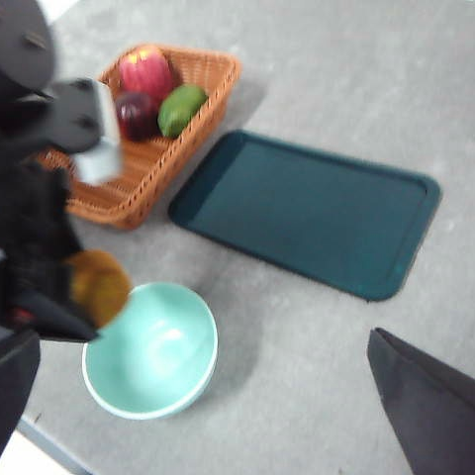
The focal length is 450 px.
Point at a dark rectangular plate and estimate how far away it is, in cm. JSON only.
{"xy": [310, 212], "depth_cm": 48.4}
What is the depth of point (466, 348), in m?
0.376
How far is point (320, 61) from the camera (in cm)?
63.1
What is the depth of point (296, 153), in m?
0.538
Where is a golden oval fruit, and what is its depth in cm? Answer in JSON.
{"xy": [99, 287], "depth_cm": 30.2}
